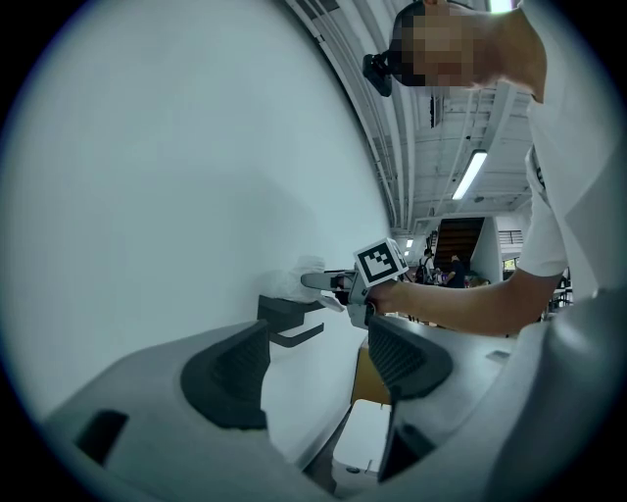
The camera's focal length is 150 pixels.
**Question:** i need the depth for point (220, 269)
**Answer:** Point (220, 269) sits about 229 millimetres away.

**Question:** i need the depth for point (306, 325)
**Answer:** Point (306, 325) sits about 433 millimetres away.

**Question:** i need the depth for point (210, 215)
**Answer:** Point (210, 215) sits about 213 millimetres away.

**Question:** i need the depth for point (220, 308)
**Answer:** Point (220, 308) sits about 221 millimetres away.

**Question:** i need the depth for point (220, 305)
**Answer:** Point (220, 305) sits about 222 millimetres away.

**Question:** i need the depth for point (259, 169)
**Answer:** Point (259, 169) sits about 300 millimetres away.

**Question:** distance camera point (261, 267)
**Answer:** Its depth is about 304 millimetres.

